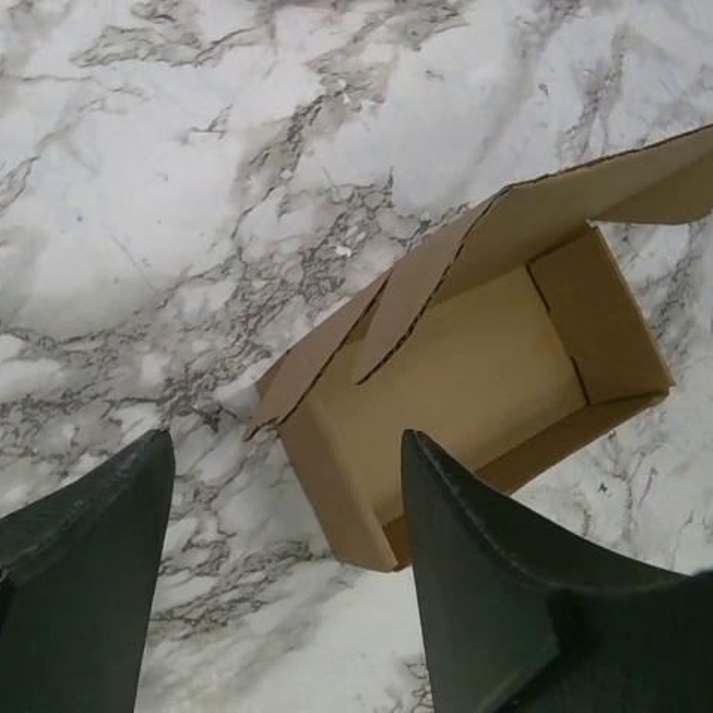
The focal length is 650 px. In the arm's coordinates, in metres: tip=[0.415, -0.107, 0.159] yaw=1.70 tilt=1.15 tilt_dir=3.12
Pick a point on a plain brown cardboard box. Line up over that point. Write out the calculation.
Plain brown cardboard box: pixel (487, 349)
Spot straight below the gripper: (189, 486)
Error right in the picture: about 0.154 m
Error up in the picture: about 0.076 m
Picture right, in the arm's axes = (cos(yaw), sin(yaw)) = (cos(1.70), sin(1.70)) = (-0.129, 0.992)
Picture up, in the arm's axes = (-sin(yaw), cos(yaw)) = (-0.992, -0.129)
Move = error right * picture right + error up * picture up = 0.154 * (-0.129, 0.992) + 0.076 * (-0.992, -0.129) = (-0.095, 0.143) m
New position = tip + move = (0.415, -0.107) + (-0.095, 0.143) = (0.320, 0.036) m
Distance to move = sqrt((-0.095)^2 + 0.143^2) = 0.172 m
Lined up already (within 0.02 m)? 0.172 >= 0.02, so no
